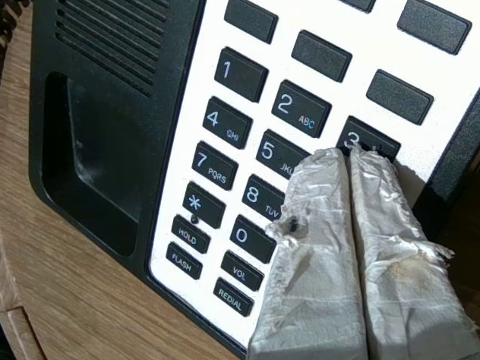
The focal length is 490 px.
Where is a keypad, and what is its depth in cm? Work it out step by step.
Position in the image: (299, 108)
Endpoints: (275, 95), (324, 122)
Apparent span = √((324 − 275)² + (122 − 95)²) = 56 px
Real span ≈ 1.5 cm
Depth = focal length × real span ÷ apparent span = 490 × 1.5 ÷ 56 = 13.1 cm
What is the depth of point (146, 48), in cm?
14.4
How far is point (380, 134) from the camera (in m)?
0.118
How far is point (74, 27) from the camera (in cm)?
15.5
